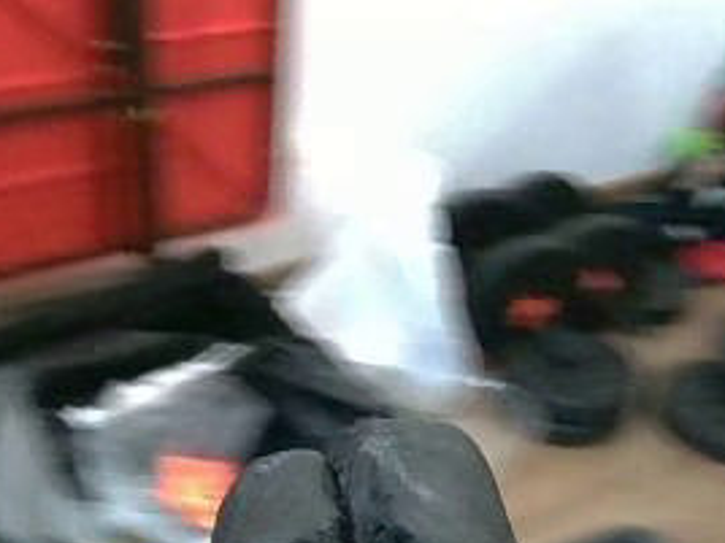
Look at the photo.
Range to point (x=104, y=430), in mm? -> 1058 mm
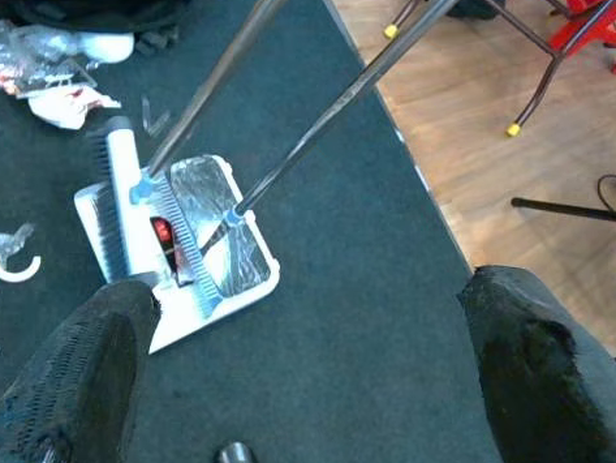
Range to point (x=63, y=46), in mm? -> 816 mm
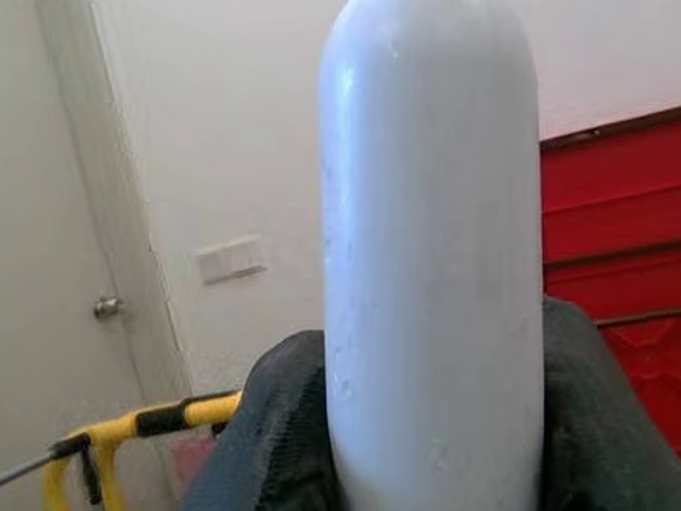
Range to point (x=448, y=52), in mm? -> 63 mm
